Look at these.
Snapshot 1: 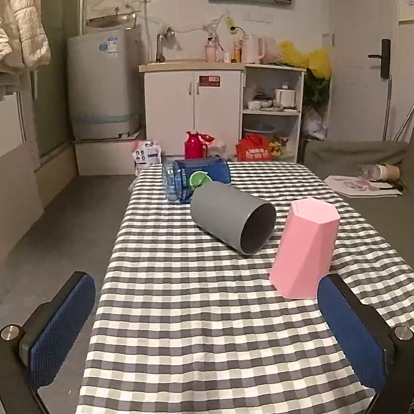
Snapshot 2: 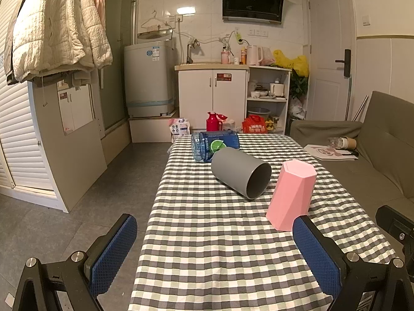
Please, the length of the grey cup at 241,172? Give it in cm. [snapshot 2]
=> 11.9 cm
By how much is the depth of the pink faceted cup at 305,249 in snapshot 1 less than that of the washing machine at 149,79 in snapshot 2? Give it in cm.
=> 147.7 cm
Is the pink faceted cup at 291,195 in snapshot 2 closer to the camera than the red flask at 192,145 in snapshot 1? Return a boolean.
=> true
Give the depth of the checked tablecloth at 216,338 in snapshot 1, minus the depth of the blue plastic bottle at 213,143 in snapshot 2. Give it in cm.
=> -22.0 cm
